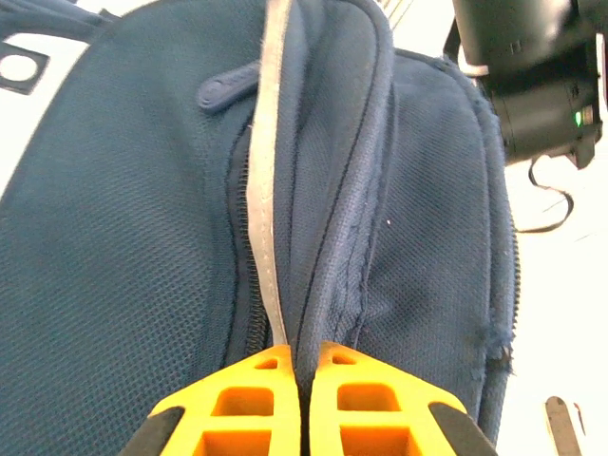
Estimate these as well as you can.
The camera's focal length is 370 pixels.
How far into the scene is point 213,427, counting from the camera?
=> Around 5.9 centimeters
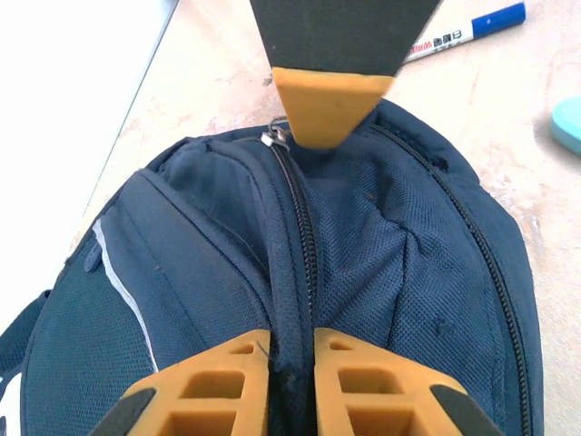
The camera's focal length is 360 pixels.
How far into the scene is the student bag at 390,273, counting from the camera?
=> Around 11.3 centimeters
